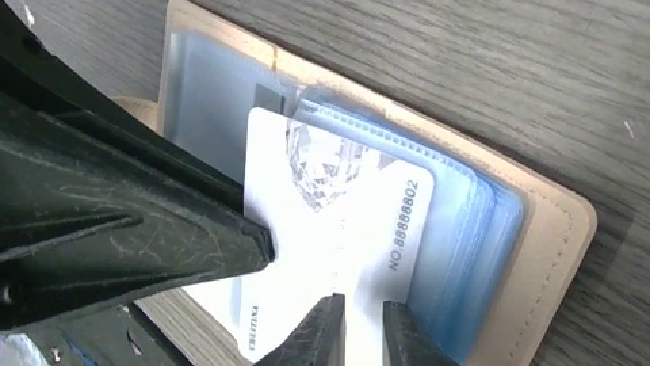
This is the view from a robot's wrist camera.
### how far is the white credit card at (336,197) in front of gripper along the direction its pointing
Close to 2.2 centimeters.

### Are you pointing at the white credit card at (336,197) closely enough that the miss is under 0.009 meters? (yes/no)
no

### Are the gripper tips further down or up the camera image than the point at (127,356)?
In the camera image, the gripper tips appear further up.

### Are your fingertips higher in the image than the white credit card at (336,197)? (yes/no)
No.

